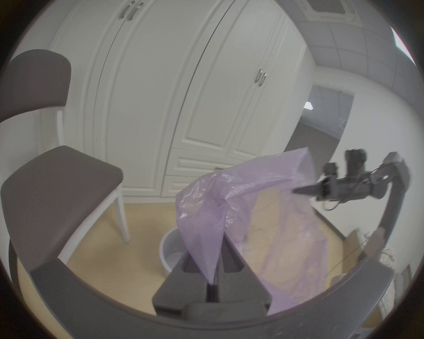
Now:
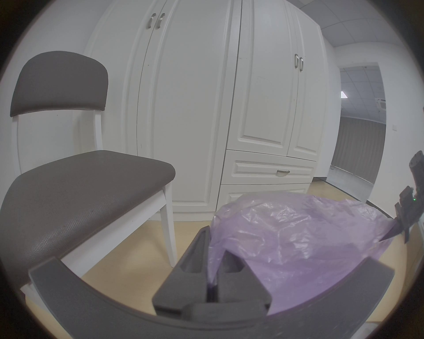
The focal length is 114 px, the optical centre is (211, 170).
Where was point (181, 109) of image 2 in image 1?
[134, 110]
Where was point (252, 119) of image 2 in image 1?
[197, 124]
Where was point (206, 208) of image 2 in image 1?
[152, 193]
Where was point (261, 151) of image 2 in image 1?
[202, 151]
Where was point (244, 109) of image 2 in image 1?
[192, 115]
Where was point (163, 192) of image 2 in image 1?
[115, 189]
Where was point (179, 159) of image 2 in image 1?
[129, 153]
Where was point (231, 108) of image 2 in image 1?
[180, 112]
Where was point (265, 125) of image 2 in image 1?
[209, 130]
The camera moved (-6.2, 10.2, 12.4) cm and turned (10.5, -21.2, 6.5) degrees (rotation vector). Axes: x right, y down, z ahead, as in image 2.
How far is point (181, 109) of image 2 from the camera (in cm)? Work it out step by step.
In image 1: (134, 110)
Lens distortion: too large to triangulate
Depth by eye ~ 42.9 cm
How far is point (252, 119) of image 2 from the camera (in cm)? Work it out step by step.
In image 1: (197, 124)
Lens distortion: too large to triangulate
Depth by eye ~ 49.9 cm
